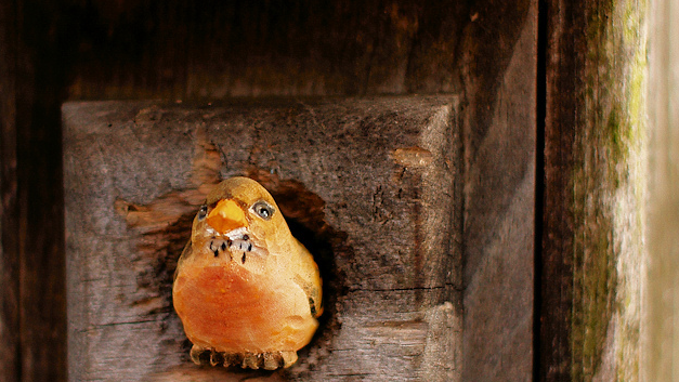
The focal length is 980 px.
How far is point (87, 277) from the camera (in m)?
0.274
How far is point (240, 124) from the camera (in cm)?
26.2
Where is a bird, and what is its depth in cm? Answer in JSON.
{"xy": [246, 282], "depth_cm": 23.9}
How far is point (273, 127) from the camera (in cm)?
26.1
